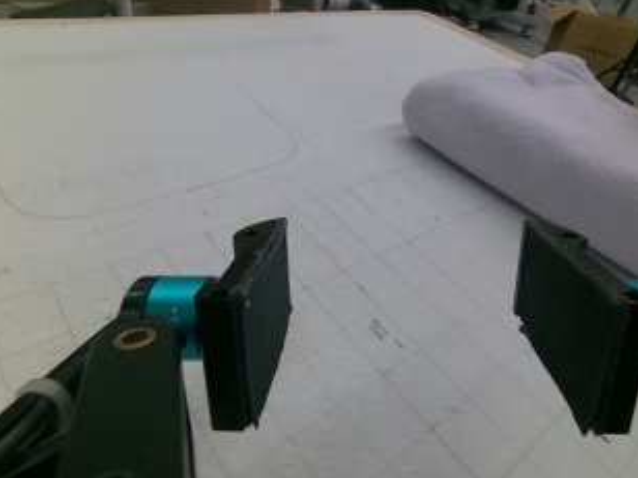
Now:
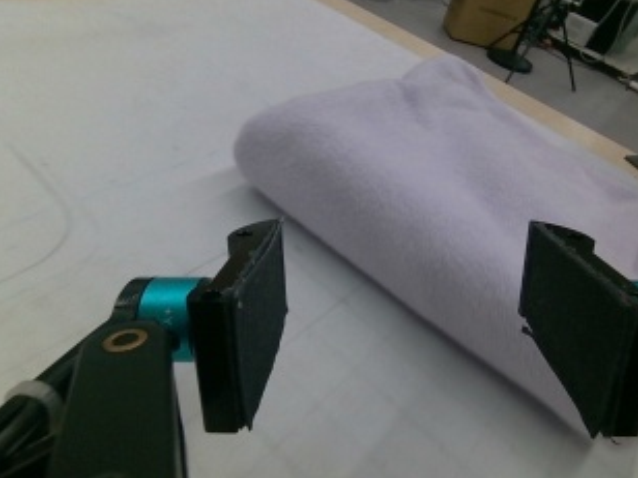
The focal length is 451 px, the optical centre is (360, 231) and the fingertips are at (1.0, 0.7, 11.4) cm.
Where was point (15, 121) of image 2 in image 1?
[250, 87]
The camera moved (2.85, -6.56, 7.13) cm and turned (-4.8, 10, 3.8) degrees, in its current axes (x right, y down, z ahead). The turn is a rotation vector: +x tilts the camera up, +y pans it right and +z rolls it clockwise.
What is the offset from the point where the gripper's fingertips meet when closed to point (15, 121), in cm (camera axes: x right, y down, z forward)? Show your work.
Match in image 1: (250, 87)
Lens distortion: small
Corrected for the turn = (250, 87) rotated by (4.8, -10, -3.8) degrees = (145, 44)
Shift in x = 145 - 15 = 130 px
Pixels from centre = 145 - 360 = -215 px
Depth = (focal length * move right - pixels from centre * move ahead) / shift = (451 * 2.85 - (-215) * 7.13) / 130 = (1285.35 - (-1532.95)) / 130 = 2818.3 / 130 = 21.7 cm
Right of the camera: about -16.8 cm
Down from the camera: about -5.4 cm
Offset = (right, down, depth) - fingertips = (-16.8, -5.4, 21.7) - (1.0, 0.7, 11.4) = (-17.8, -6.1, 10.3) cm
Between the fingers? no
